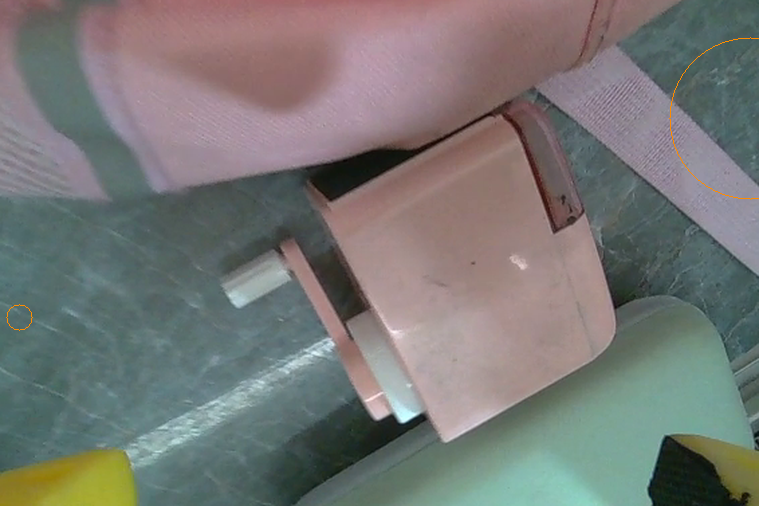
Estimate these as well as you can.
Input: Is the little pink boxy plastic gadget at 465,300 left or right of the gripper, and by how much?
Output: 1.8 centimetres to the right.
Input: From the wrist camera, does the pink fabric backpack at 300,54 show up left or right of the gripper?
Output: Left.
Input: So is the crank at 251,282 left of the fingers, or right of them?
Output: Left.
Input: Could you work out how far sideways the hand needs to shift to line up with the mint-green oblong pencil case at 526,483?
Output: 4.3 centimetres to the right.
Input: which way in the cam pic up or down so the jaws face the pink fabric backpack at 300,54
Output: Up.
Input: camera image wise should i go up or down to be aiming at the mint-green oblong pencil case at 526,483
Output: Down.
